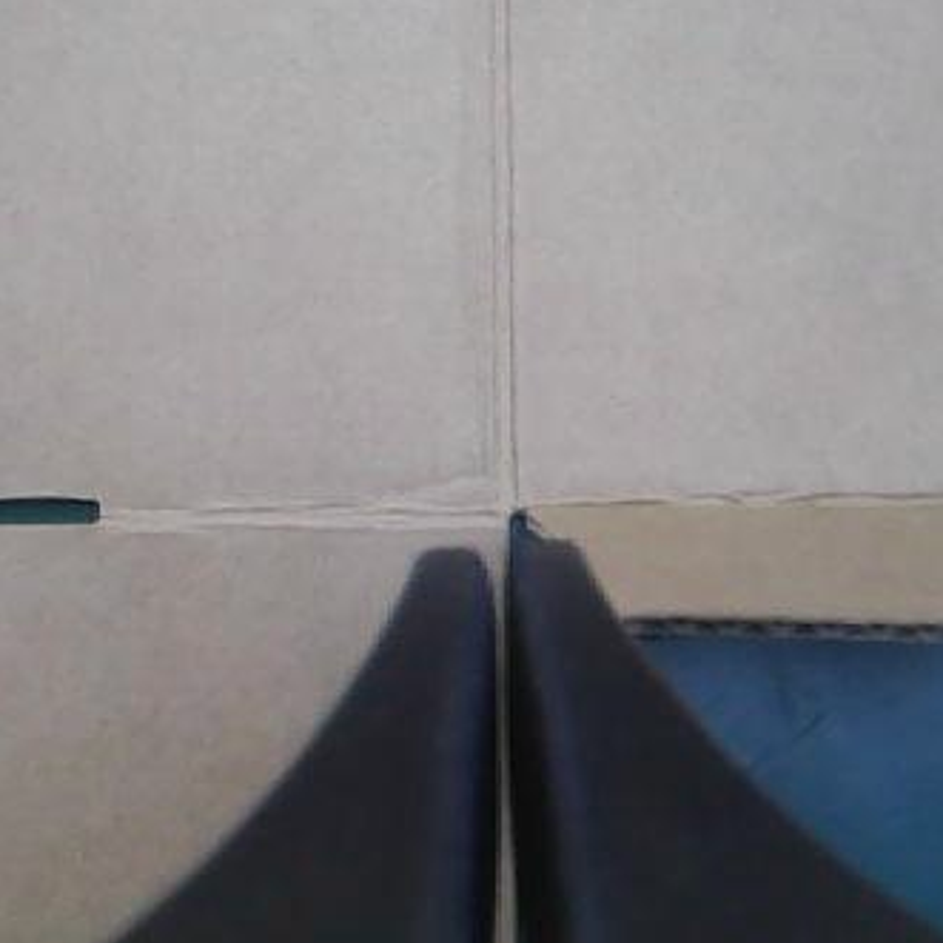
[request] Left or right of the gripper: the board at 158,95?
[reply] left
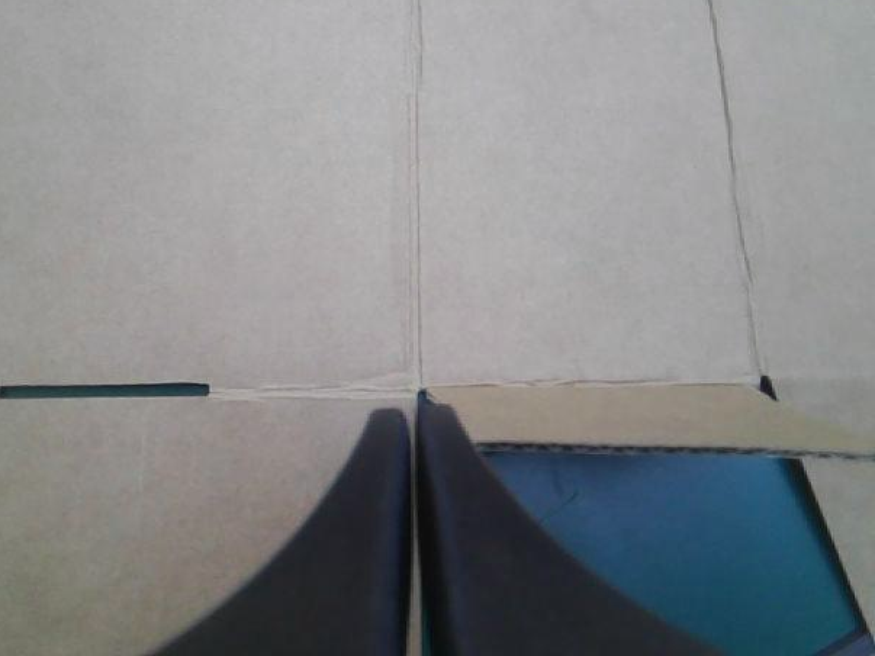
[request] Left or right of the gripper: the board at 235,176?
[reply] left
